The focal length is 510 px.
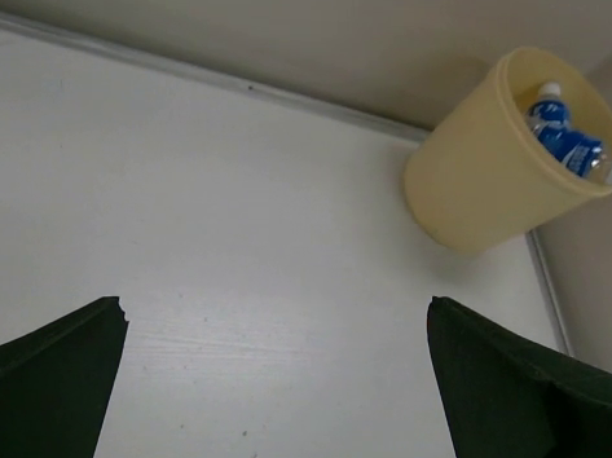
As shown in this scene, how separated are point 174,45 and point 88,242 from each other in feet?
1.144

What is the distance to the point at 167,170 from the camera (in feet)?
2.141

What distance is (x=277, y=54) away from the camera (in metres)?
0.791

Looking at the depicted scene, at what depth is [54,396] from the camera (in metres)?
0.104

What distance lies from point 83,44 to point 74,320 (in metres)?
0.674

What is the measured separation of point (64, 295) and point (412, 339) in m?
0.455

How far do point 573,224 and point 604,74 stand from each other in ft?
0.877

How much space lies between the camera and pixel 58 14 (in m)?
0.689

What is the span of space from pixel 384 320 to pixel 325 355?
114 mm

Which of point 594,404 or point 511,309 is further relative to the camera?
point 511,309

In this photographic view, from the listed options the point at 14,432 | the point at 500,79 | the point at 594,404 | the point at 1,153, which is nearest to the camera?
the point at 594,404

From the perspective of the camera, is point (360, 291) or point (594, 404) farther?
point (360, 291)

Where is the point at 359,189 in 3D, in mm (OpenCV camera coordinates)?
(82, -61, 798)

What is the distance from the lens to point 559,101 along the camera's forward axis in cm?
75.0

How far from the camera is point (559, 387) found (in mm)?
79

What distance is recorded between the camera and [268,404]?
573 mm

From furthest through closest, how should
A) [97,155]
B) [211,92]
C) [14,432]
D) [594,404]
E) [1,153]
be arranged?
[211,92], [97,155], [1,153], [14,432], [594,404]

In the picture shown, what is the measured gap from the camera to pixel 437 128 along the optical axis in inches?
31.14

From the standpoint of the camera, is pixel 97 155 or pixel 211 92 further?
pixel 211 92

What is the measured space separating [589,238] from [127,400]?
0.802 meters

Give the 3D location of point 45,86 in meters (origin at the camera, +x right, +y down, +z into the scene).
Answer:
(-0.323, -0.177, 0.625)

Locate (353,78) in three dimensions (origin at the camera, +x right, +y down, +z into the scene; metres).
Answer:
(0.079, -0.249, 0.852)

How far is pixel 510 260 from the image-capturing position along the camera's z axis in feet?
2.935
